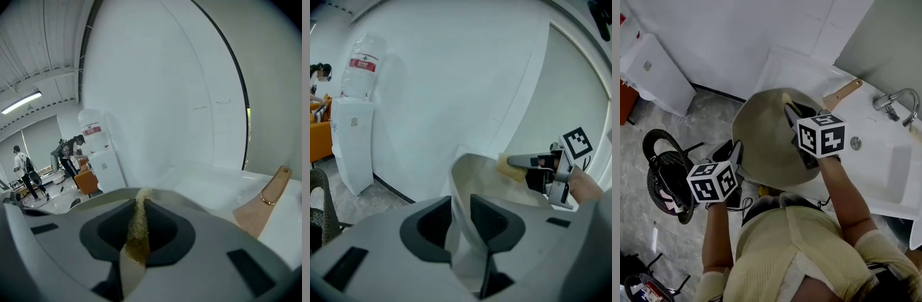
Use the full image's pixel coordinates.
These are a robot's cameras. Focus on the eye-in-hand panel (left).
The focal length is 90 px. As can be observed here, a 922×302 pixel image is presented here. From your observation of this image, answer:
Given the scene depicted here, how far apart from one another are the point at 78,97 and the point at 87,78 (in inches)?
68.56

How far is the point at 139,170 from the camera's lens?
2.202 feet

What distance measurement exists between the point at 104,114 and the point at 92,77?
0.683 meters

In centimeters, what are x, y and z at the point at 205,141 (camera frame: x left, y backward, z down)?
(-17.4, -26.5, -3.1)

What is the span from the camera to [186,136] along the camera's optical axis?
1.027 feet

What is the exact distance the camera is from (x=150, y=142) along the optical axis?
46.9 cm

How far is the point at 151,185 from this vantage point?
61.0 cm

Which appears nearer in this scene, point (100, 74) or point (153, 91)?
point (153, 91)

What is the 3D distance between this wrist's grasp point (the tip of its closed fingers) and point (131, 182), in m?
0.889

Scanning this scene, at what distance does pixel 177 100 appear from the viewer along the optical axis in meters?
0.284

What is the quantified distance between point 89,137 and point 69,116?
295.4cm

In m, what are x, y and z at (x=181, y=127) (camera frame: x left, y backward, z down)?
(-0.110, -0.313, -0.086)

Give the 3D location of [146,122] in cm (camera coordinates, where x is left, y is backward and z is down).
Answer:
(2.1, -44.3, -14.6)

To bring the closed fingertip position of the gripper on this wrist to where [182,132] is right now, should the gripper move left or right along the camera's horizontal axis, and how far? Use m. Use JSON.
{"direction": "right", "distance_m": 0.135}

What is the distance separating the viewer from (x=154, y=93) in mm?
343

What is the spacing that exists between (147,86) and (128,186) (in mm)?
1057

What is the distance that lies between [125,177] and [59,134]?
10.535ft

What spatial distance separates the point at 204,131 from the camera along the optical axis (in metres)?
0.258

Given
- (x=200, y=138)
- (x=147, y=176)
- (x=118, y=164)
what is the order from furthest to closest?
(x=118, y=164)
(x=147, y=176)
(x=200, y=138)

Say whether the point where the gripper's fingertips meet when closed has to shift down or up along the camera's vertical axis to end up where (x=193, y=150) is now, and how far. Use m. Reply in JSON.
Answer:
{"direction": "up", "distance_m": 0.058}

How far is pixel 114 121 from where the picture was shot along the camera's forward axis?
733mm

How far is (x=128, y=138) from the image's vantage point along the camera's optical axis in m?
0.649

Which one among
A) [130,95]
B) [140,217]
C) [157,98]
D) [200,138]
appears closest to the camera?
[140,217]

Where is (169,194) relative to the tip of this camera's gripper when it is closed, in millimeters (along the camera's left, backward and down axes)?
(-56, -59, 28)

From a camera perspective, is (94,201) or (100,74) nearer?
(94,201)

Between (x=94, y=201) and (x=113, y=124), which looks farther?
(x=113, y=124)

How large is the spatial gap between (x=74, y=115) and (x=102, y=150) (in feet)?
9.821
